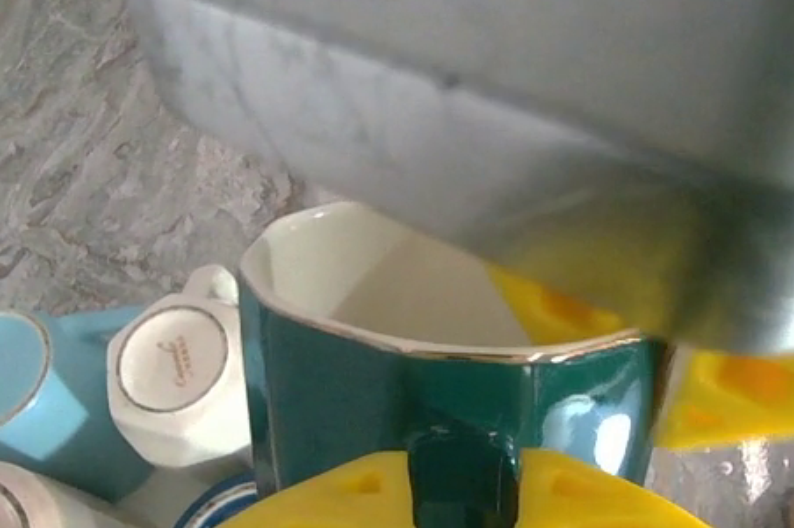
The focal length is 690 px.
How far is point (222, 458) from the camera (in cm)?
29.1
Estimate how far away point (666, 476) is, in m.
0.361
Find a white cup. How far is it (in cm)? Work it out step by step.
Position in the image: (174, 360)
Opposite edges: (168, 295), (183, 466)
Apparent size = √((183 - 168)² + (466 - 295)²) = 172 px
Physical size ≈ 7.2 cm
Depth = focal length × physical size / apparent size = 690 × 7.2 / 172 = 28.9 cm
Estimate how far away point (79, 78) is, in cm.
52.5
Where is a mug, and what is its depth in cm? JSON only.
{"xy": [385, 341], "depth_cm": 10.0}
